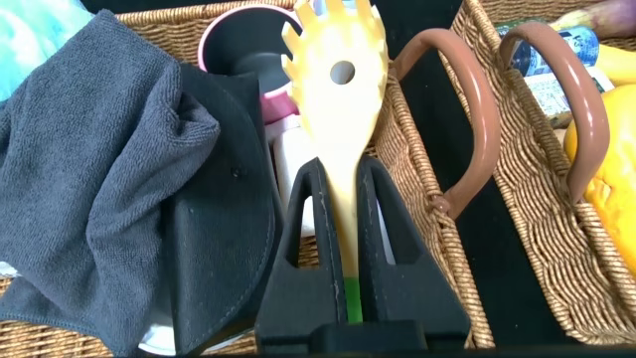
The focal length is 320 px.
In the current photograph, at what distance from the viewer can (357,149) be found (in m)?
0.114

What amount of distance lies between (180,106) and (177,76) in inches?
0.60

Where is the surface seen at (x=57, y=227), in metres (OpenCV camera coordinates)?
(-0.133, 0.026, 0.166)

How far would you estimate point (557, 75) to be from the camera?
0.570 ft

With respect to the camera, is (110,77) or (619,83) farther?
(619,83)

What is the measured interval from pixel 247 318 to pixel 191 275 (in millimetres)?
37

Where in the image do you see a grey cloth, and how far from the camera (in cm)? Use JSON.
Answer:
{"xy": [89, 179], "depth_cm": 16.2}

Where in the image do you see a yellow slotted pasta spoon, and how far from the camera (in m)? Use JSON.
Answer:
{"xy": [333, 89], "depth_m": 0.115}

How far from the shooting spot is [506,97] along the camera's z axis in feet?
0.808

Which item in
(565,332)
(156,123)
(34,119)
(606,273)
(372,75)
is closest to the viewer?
(372,75)

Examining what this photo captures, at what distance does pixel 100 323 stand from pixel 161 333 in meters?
0.038

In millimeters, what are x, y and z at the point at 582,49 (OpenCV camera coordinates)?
(242, -115, 283)

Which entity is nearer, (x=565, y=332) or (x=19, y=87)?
(x=19, y=87)

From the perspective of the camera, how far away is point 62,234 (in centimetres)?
16.7

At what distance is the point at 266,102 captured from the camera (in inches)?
9.55

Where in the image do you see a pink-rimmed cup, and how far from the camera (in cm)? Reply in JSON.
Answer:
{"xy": [234, 40], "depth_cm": 28.2}

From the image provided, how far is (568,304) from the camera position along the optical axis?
22.0 cm

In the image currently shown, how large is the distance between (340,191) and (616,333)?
0.216 metres

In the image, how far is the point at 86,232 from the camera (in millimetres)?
166

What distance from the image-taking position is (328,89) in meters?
0.116
